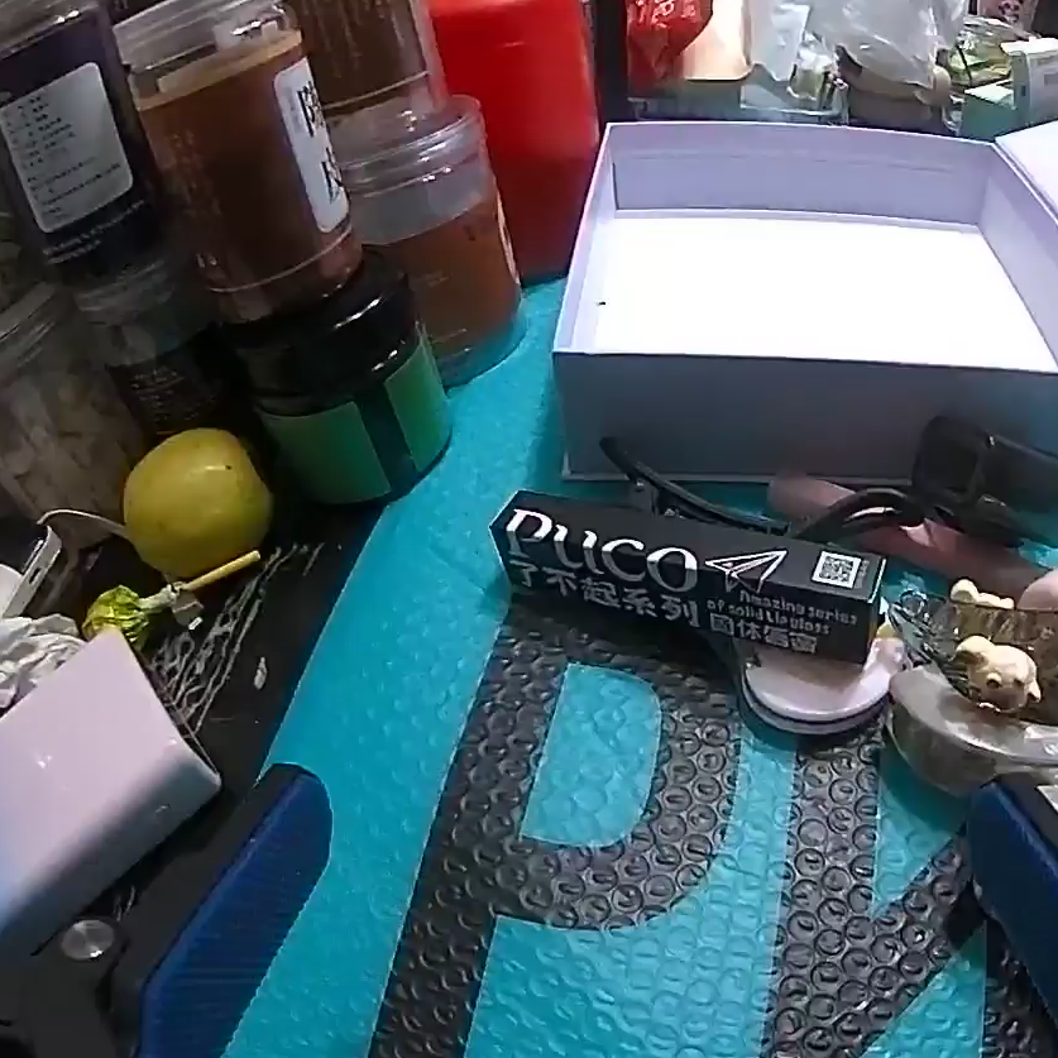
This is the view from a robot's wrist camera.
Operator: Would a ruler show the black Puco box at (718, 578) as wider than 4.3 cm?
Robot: Nope
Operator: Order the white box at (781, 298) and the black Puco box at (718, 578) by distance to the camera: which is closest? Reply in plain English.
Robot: The white box at (781, 298) and the black Puco box at (718, 578) differ in depth, and the closer of them is the black Puco box.
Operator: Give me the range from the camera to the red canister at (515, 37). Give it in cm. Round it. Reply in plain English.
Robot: Relative to the camera, the red canister at (515, 37) sits at a depth of 29 cm.
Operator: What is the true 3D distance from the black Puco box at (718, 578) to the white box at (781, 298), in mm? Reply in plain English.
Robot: The 3D distance between the black Puco box at (718, 578) and the white box at (781, 298) comes to 195 mm.
